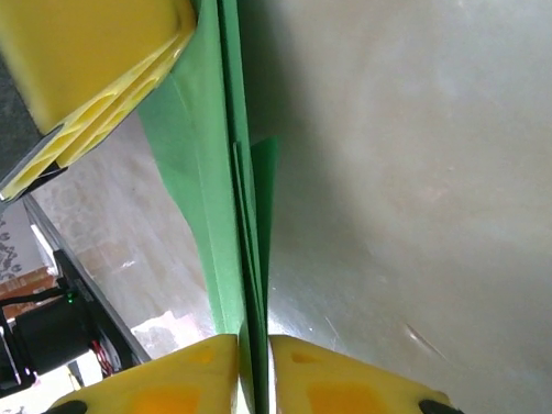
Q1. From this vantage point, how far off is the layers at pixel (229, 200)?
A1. The depth is 0.109 meters.

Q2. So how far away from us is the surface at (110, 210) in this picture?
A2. Maybe 0.252 meters.

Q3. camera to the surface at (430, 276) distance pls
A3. Roughly 0.084 meters from the viewpoint.

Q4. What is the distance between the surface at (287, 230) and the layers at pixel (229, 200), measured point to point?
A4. Around 0.018 meters, point to point.

